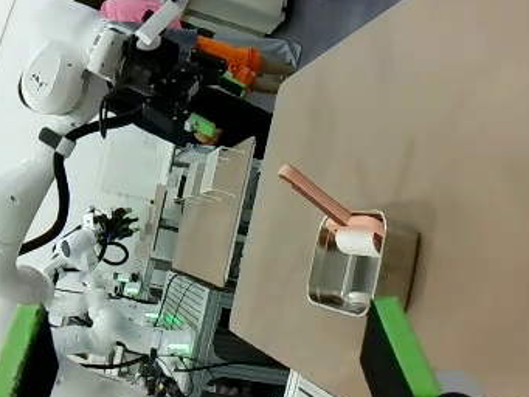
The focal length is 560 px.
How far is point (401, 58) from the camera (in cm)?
78.6
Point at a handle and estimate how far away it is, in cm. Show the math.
Pixel: (303, 185)
Edges: (281, 168), (347, 222)
Size in the image = sqrt((347 - 281)^2 + (222 - 168)^2) = 85 px
Real size ≈ 10.6 cm
Depth = focal length * real size / size in the image = 560 * 10.6 / 85 = 69.8 cm
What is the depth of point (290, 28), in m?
4.189
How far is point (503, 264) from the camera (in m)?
0.486
